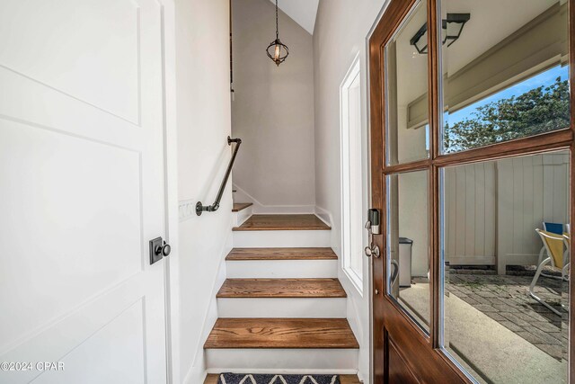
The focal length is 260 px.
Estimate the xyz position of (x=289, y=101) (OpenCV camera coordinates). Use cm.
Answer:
(3, -132, 374)

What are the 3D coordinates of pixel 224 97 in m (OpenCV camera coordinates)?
(-0.54, -0.81, 2.21)

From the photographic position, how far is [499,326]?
58cm

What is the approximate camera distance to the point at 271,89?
3.73 metres

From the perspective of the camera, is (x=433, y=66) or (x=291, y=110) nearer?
(x=433, y=66)

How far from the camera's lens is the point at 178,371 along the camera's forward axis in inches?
43.3

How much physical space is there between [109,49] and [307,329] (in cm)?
177

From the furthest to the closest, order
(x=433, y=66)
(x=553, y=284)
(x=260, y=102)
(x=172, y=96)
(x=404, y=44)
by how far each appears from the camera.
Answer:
(x=260, y=102), (x=172, y=96), (x=404, y=44), (x=433, y=66), (x=553, y=284)

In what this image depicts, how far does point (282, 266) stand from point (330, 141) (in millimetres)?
1188

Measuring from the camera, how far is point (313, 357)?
5.23 ft

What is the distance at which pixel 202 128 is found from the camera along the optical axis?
1627 mm

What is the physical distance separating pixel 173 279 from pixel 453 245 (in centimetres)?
103

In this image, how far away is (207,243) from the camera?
5.47 ft

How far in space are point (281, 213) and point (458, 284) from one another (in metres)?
3.13

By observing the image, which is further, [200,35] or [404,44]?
[200,35]

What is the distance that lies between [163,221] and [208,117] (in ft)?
3.19

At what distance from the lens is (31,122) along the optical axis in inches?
20.2

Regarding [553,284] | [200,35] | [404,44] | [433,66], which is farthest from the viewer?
[200,35]

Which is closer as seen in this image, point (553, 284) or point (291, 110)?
point (553, 284)

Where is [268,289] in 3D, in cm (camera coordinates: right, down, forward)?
(-14, 71, 190)

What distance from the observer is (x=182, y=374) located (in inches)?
50.5

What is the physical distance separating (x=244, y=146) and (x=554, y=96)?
11.7 feet

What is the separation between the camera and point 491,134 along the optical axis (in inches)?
22.5
